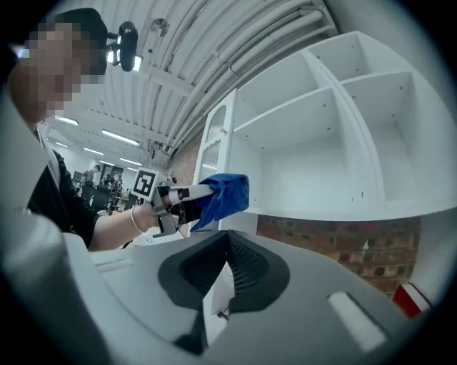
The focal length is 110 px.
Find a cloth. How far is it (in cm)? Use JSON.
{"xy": [229, 199], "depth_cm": 22.2}
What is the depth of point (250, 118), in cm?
56.0
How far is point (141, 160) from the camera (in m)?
3.592
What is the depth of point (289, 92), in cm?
45.2
